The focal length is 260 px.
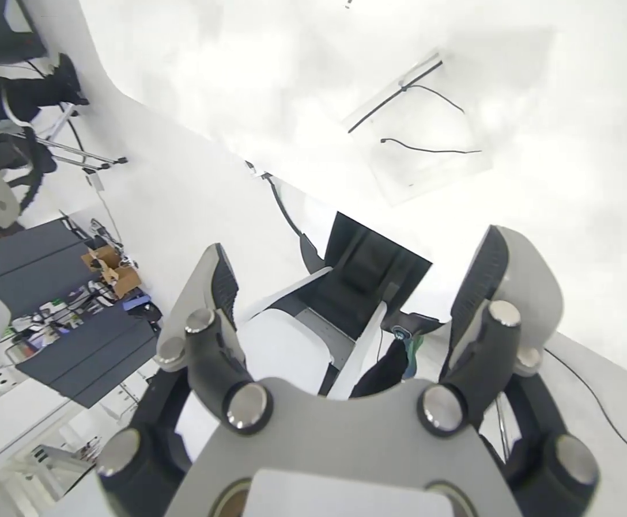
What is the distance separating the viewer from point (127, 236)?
344.8 cm

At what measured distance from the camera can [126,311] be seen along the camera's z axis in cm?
418.1

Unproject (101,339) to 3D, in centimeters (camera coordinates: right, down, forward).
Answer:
(-281.8, 104.4, 411.2)

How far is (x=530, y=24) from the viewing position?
134 mm

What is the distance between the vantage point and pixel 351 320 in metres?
0.754

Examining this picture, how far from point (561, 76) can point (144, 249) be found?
3868 millimetres

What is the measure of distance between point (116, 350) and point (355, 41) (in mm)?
5194

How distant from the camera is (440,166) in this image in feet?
0.736

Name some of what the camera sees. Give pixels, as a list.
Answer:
- clear sheet (453,170)

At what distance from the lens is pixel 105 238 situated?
3.741 metres

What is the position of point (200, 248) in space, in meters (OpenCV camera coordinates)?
(-0.966, -0.112, 2.405)

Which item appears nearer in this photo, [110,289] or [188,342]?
[188,342]

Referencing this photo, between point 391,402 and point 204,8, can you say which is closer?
point 391,402

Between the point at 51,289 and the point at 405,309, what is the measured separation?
4345 mm

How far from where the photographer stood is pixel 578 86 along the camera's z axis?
137 millimetres

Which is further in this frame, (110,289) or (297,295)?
(110,289)

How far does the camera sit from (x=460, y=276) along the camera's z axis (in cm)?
28.6

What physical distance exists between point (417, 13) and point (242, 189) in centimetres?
149.5
